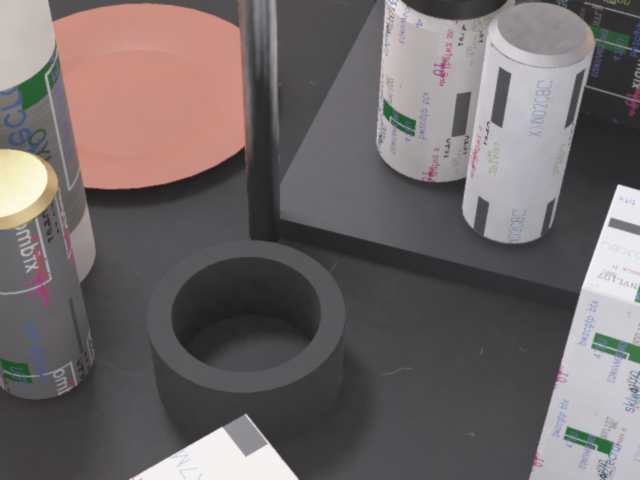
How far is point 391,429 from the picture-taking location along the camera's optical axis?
0.58 meters

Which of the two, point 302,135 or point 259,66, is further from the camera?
point 302,135

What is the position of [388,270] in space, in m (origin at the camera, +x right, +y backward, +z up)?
(0.040, -0.652, -0.018)

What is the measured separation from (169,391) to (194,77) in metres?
0.28

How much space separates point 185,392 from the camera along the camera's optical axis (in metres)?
0.55

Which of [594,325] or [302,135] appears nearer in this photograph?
[594,325]

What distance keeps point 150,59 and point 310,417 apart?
12.72 inches

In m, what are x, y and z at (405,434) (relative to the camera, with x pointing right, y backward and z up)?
(0.044, -0.574, -0.100)

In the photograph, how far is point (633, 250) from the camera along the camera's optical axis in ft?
1.40

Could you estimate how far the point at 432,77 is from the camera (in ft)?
2.02

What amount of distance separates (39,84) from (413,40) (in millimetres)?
200

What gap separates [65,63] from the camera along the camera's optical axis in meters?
0.77

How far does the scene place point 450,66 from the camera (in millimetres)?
609

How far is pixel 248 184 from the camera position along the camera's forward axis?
2.083ft

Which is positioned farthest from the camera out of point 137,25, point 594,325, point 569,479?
point 137,25

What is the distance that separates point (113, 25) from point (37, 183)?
0.32m

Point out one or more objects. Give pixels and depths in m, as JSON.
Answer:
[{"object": "can", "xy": [525, 120], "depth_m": 0.574}]

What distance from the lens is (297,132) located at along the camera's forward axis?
0.74m
